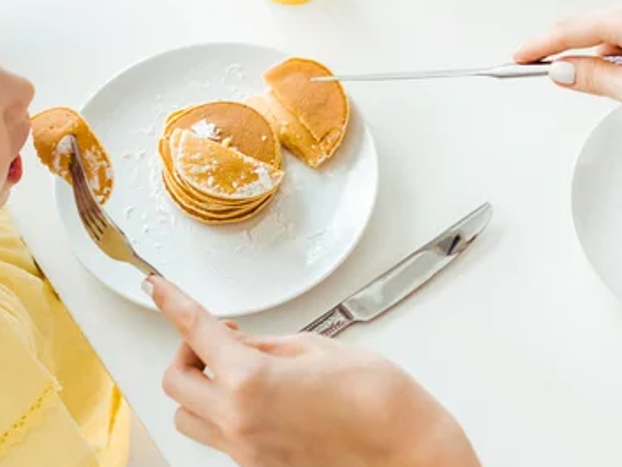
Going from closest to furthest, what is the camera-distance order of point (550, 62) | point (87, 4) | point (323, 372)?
point (323, 372) < point (550, 62) < point (87, 4)

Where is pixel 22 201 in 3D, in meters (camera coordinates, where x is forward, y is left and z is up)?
(0.92, 0.28, 0.03)

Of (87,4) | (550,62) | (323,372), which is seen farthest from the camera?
(87,4)

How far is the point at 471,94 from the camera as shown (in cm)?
97

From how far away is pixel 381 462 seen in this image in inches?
28.2

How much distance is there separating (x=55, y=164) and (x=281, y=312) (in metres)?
0.25

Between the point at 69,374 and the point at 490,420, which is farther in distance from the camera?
the point at 69,374

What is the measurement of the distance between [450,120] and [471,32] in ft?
0.38

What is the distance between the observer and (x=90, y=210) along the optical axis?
2.80ft

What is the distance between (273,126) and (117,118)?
16cm

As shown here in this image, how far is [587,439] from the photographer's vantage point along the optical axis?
2.60ft

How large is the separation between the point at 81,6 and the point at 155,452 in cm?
50

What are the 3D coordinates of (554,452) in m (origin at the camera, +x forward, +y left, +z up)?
(0.79, -0.21, -0.19)

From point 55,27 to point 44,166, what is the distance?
0.58ft

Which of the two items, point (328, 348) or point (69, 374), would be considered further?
point (69, 374)

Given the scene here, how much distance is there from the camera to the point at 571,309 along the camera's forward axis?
0.86 meters

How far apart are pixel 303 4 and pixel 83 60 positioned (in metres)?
0.24

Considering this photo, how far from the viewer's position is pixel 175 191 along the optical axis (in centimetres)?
90

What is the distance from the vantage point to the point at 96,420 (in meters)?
1.04

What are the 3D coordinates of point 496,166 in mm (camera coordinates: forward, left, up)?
(934, -186, 67)

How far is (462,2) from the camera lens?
1.03 m

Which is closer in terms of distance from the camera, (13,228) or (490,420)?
(490,420)

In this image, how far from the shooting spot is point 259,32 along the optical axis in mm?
1023
